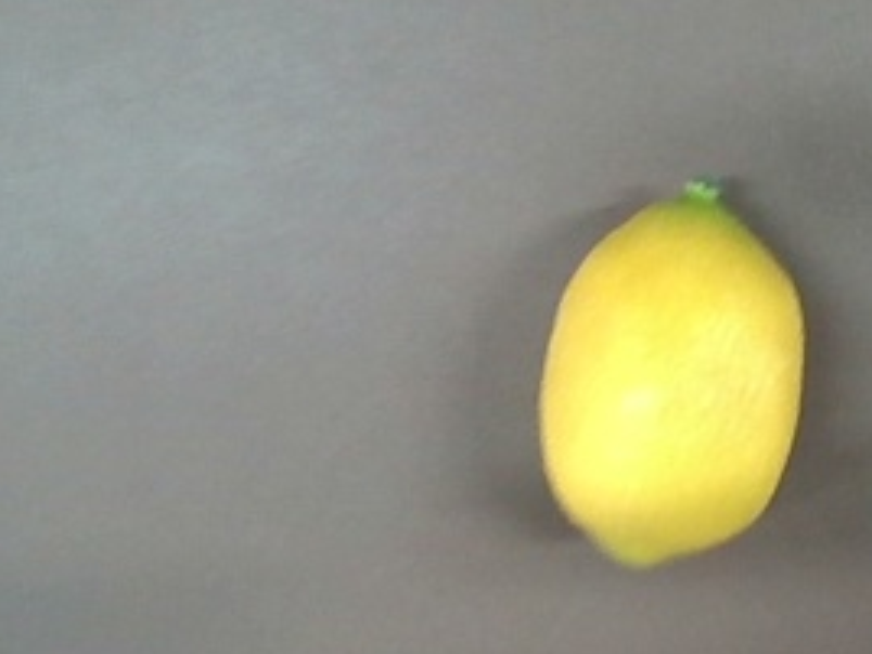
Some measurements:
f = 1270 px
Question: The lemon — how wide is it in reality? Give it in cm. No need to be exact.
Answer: About 6 cm

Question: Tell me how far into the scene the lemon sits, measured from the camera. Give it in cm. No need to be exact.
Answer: About 29 cm

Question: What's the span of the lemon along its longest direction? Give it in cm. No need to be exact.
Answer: About 9 cm

